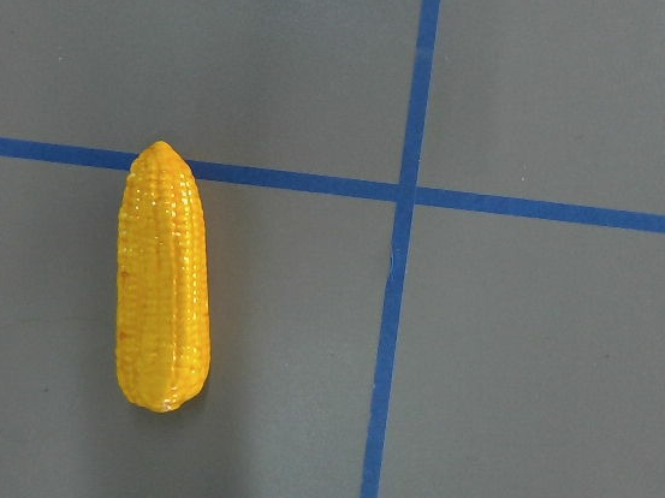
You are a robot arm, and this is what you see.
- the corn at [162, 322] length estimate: 13.5 cm
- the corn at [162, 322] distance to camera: 27.1 cm
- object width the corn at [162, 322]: 4.3 cm
